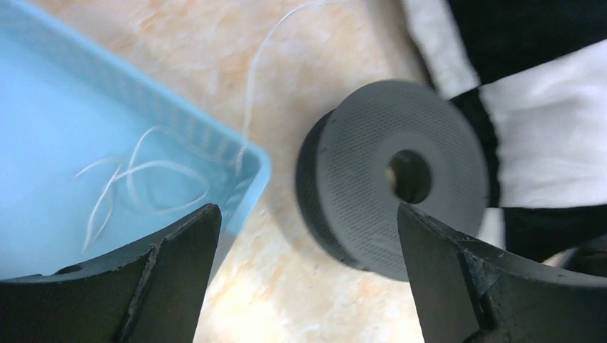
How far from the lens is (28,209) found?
0.25m

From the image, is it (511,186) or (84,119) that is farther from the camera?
(511,186)

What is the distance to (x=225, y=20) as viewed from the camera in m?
0.33

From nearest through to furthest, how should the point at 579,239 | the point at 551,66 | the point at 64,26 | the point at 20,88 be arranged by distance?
the point at 64,26 → the point at 20,88 → the point at 551,66 → the point at 579,239

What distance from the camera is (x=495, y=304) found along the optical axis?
2.78 inches

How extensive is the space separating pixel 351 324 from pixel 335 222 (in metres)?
0.14

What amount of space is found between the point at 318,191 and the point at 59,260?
0.720 ft

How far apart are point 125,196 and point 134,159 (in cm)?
3.4

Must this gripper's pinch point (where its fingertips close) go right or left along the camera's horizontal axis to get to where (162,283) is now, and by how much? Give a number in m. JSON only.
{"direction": "left", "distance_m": 0.043}

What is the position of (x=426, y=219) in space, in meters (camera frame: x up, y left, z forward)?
(-0.018, -0.045, 0.118)

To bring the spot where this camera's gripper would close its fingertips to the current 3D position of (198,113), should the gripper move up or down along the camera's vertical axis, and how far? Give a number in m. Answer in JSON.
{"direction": "up", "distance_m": 0.061}

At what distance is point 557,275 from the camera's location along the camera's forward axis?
66 mm

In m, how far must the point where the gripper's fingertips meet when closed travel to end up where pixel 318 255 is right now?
0.19

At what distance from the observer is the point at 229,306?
29.0 centimetres

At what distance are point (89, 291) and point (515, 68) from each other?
370 mm

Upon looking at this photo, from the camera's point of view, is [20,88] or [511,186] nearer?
[20,88]

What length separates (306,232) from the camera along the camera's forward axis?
0.33 meters

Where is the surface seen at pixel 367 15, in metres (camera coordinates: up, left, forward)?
(0.204, -0.077, 0.401)

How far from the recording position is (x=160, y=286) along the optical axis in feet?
0.29

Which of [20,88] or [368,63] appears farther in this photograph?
[368,63]

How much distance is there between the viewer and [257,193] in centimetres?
23.3

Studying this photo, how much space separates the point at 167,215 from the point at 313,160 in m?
0.14

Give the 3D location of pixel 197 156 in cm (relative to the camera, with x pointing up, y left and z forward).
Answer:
(1.5, 10.7, 29.7)

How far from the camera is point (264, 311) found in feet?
0.98

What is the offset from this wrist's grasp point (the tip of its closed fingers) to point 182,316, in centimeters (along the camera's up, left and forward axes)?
(-3.0, 4.3, -4.5)

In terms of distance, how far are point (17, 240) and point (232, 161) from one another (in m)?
0.18

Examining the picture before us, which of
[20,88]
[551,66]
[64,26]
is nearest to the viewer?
[64,26]
